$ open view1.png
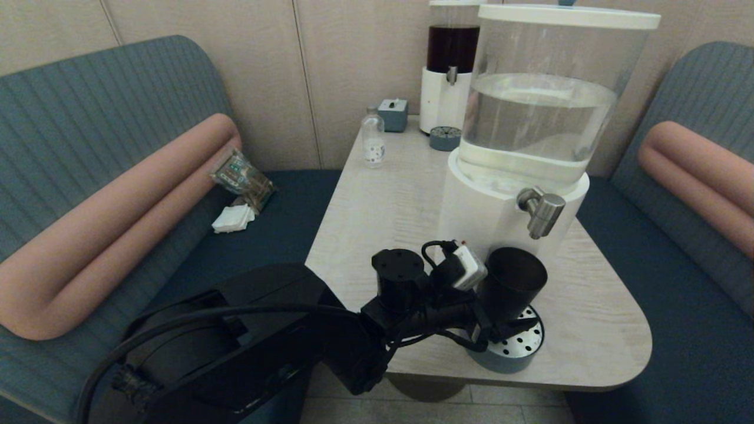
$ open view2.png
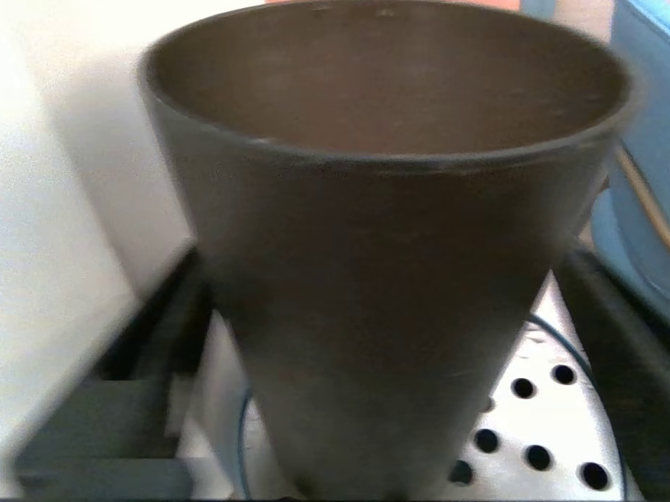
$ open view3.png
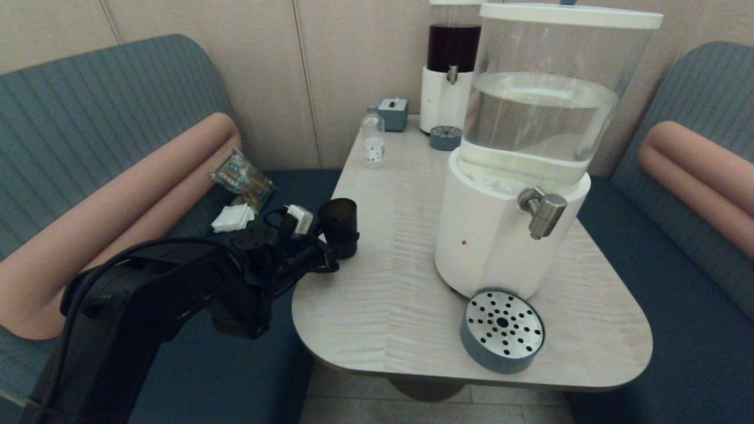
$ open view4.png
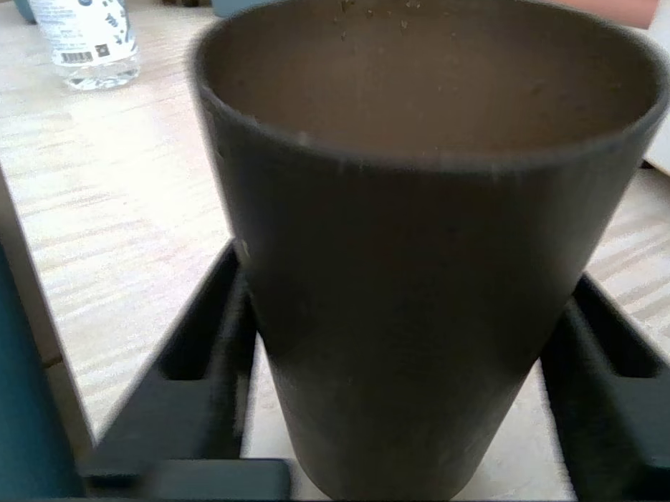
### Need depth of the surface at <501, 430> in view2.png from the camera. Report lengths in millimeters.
147mm

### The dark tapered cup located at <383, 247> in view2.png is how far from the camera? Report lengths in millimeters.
73mm

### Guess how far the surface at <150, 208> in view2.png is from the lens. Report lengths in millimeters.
106mm

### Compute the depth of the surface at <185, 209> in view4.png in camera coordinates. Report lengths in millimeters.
268mm

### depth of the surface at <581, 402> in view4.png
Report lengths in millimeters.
74mm

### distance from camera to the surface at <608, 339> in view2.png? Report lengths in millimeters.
121mm

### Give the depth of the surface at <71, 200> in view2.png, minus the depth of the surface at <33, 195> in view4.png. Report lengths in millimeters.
-203mm

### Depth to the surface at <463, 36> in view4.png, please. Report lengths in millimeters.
96mm

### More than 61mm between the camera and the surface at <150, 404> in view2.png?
Yep

